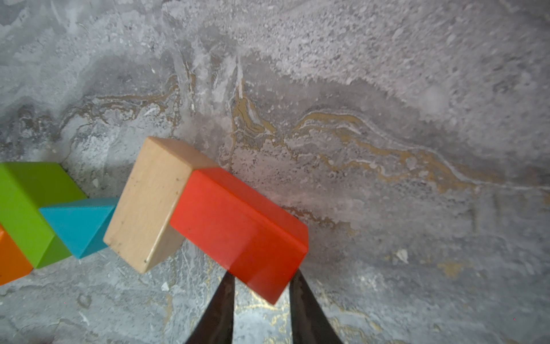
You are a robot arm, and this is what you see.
Question: The tan brick at (155, 202) — how much sideways and how much up or down to line up? A rough figure will do.
Answer: 53 mm left, then 33 mm up

Question: how much further does the gripper need to advance to be level with the tan brick at (155, 202)
A rough figure will do.
Answer: approximately 14 mm

